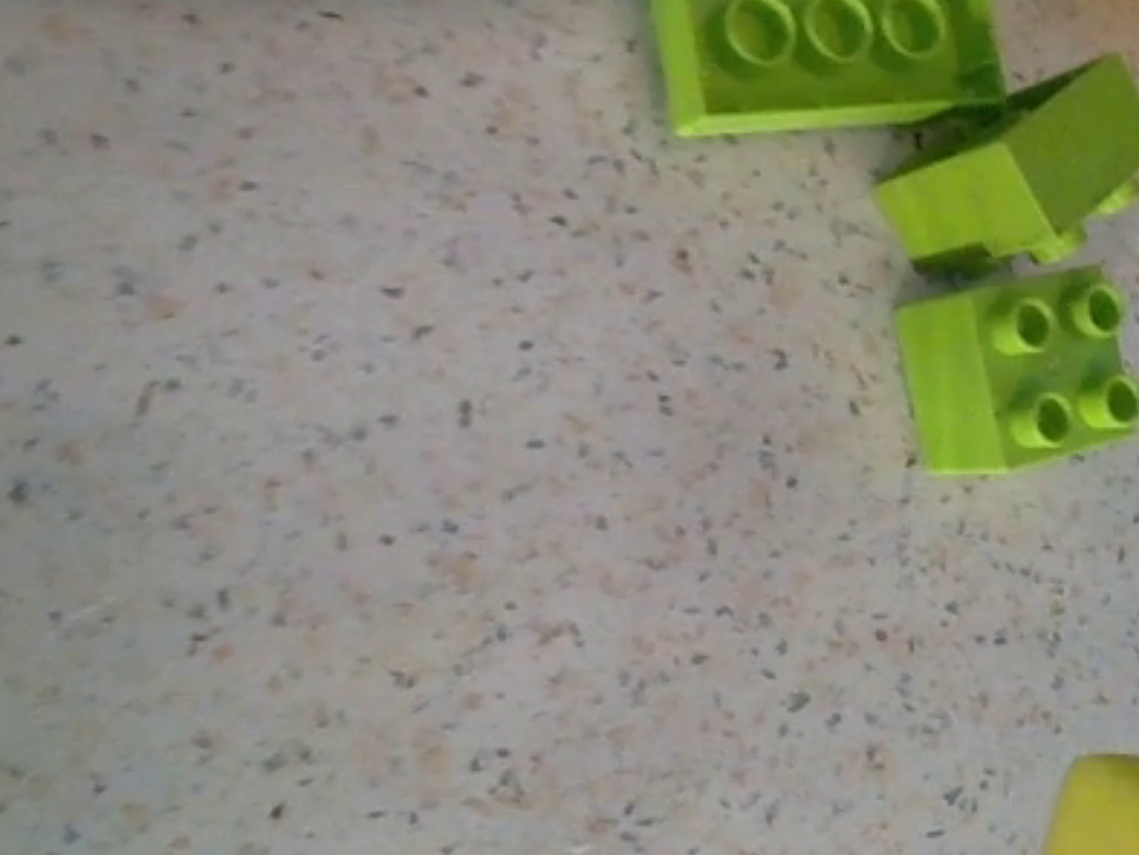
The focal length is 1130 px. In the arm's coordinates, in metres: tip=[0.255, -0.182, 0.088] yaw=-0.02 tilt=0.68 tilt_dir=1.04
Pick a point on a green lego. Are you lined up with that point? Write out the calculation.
Green lego: pixel (779, 38)
Where the gripper would land if it went straight down: (299, 681)
Gap right in the picture ≈ 0.075 m
Gap up in the picture ≈ 0.104 m
Picture right, in the arm's axes = (cos(yaw), sin(yaw)) = (cos(-0.02), sin(-0.02)) = (1.000, -0.020)
Picture up, in the arm's axes = (-sin(yaw), cos(yaw)) = (0.020, 1.000)
Move = gap right × picture right + gap up × picture up = 0.075 × (1.000, -0.020) + 0.104 × (0.020, 1.000) = (0.077, 0.102) m
Target = tip + move = (0.255, -0.182) + (0.077, 0.102) = (0.332, -0.080) m
Length of the move = √(0.077² + 0.102²) = 0.128 m
Lined up (within 0.02 m)? 0.128 ≥ 0.02, so no
